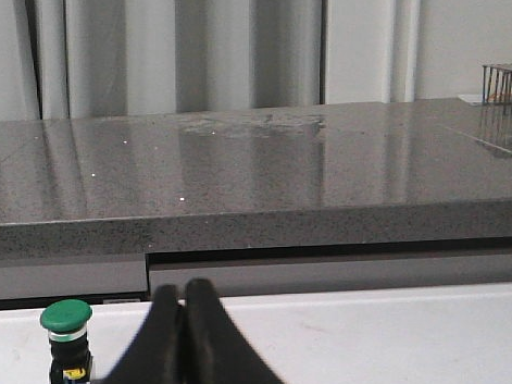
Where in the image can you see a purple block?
This image doesn't seem to have a purple block in it.
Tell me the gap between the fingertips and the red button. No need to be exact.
I can't see the red button here.
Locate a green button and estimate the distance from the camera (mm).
column 67, row 342, 397 millimetres
